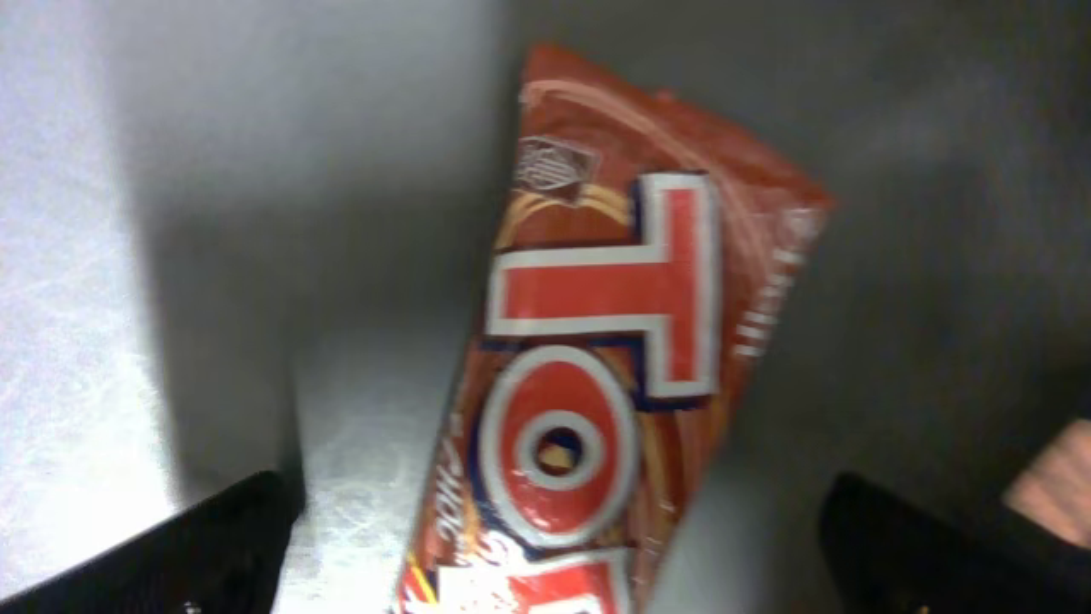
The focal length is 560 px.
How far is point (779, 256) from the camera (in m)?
0.08
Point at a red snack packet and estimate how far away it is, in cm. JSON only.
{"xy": [660, 224], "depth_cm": 7.9}
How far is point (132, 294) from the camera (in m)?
0.08
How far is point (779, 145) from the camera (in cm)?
8.7
